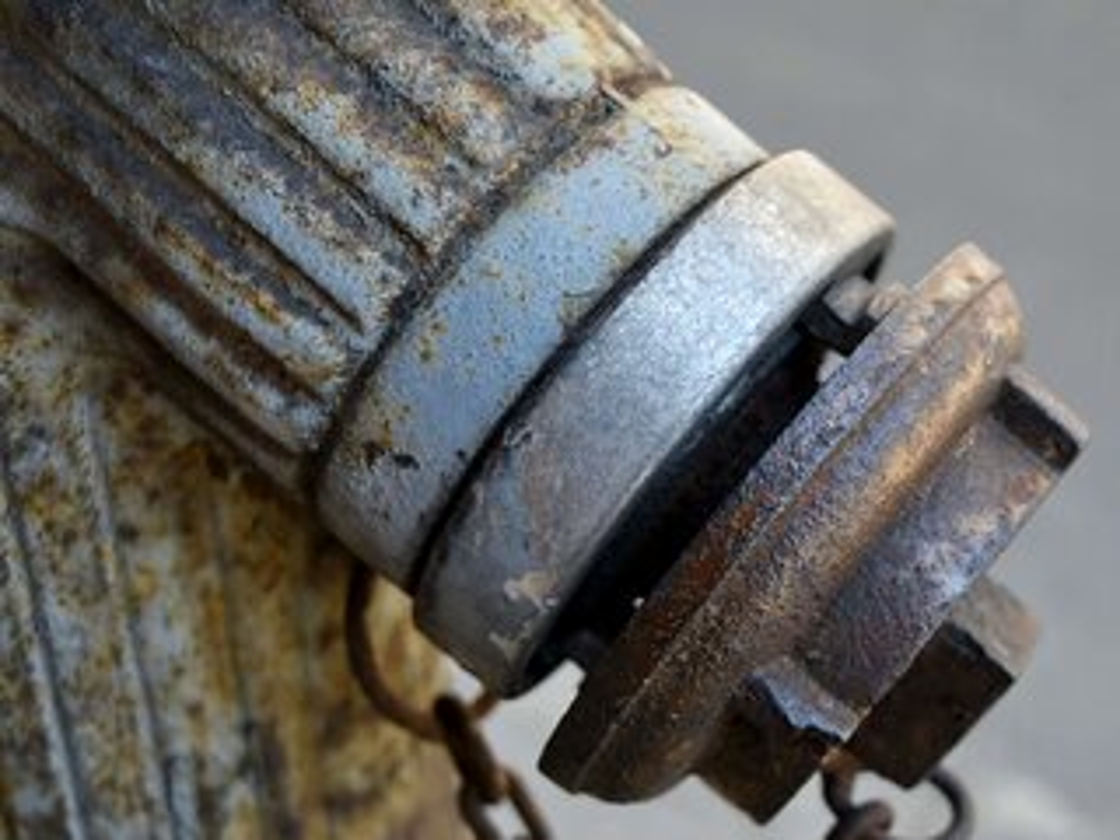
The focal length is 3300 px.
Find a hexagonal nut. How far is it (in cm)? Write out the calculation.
Location: (950, 684)
Endpoints: (876, 771), (1016, 596)
Size in pixels = √((1016 - 876)² + (771 - 596)²) = 224 px
Actual size ≈ 4.1 cm
Depth = focal length · actual size / size in pixels = 3300 · 4.1 / 224 = 60.4 cm
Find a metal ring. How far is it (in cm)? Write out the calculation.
Location: (635, 407)
Endpoints: (439, 638), (831, 176)
Size in pixels = √((831 - 439)² + (638 - 176)²) = 606 px
Actual size ≈ 10.2 cm
Depth = focal length · actual size / size in pixels = 3300 · 10.2 / 606 = 55.5 cm
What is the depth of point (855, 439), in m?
0.551
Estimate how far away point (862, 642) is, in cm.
56.8
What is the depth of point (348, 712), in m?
0.645
